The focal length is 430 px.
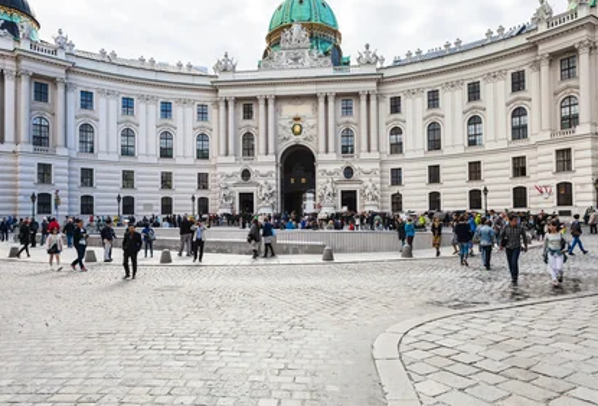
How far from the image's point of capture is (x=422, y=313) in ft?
26.0

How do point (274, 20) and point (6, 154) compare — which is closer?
point (6, 154)

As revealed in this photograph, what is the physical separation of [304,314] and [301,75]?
1664 inches

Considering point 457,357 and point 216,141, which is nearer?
point 457,357

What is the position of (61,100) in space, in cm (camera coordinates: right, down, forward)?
(-2334, -1009, 4147)

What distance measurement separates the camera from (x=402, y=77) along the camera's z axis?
45.8 m

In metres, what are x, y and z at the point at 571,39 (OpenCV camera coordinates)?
(21.93, -13.17, 35.11)

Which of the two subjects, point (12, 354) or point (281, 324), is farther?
point (281, 324)

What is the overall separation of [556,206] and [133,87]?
4230 cm

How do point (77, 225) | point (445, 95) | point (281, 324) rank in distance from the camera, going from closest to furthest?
point (281, 324), point (77, 225), point (445, 95)

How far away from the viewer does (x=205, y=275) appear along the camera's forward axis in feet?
46.1

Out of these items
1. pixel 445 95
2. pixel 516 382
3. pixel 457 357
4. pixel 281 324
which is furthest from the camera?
pixel 445 95

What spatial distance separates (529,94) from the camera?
39.0m

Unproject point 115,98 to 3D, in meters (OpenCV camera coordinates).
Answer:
(-19.45, -11.07, 45.02)

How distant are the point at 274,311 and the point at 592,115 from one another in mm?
36130

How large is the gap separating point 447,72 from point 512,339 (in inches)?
1661

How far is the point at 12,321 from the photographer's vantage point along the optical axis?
7628 millimetres

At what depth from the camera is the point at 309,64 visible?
47.9 m

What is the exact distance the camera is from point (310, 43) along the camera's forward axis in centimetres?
4933

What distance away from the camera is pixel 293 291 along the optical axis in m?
10.7

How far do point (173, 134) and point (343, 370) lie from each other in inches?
1818

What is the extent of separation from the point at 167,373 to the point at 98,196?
43019 mm

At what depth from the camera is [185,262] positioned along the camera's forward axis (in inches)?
697
